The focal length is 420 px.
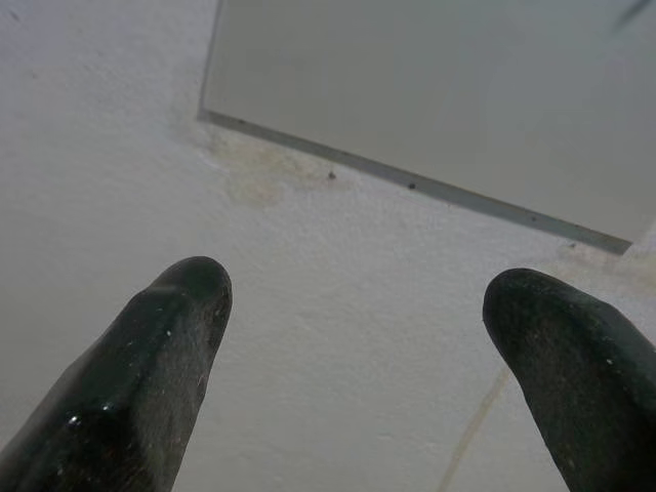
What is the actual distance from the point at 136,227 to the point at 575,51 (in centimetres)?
29.6

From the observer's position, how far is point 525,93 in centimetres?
23.5

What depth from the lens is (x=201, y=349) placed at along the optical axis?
0.082 meters

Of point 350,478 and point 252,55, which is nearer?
point 252,55

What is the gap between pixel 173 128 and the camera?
26.5 centimetres

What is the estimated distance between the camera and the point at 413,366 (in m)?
0.326

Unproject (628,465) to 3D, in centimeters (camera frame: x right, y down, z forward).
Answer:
(4.4, 3.3, 6.1)

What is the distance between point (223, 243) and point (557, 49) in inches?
9.29

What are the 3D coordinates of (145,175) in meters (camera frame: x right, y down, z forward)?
(-0.127, -0.047, 0.280)

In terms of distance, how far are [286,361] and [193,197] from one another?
0.486ft

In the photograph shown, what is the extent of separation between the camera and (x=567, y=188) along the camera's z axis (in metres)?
0.255

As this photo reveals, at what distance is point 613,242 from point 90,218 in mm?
359

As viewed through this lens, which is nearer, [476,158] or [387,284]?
[476,158]

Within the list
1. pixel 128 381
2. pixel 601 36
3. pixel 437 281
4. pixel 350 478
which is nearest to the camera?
pixel 128 381

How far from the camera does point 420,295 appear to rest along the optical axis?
11.77 inches

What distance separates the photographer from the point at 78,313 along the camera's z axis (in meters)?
0.334

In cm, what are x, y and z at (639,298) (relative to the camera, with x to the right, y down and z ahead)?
(21.1, 3.7, 28.4)

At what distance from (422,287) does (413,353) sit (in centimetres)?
5.8

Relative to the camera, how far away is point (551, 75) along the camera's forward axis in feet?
0.753

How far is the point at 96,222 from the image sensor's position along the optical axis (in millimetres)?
299

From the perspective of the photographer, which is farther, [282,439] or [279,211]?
[282,439]

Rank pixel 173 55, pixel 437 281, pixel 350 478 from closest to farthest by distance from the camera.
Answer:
pixel 173 55, pixel 437 281, pixel 350 478

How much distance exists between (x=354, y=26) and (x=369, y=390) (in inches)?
10.40
